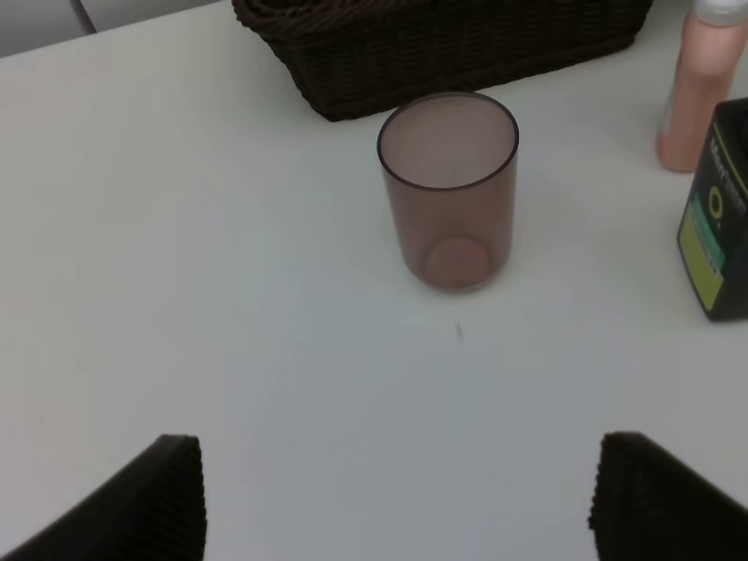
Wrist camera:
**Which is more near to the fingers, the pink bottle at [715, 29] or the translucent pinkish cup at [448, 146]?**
Go with the translucent pinkish cup.

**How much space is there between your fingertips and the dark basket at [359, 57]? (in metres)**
That's about 0.356 m.

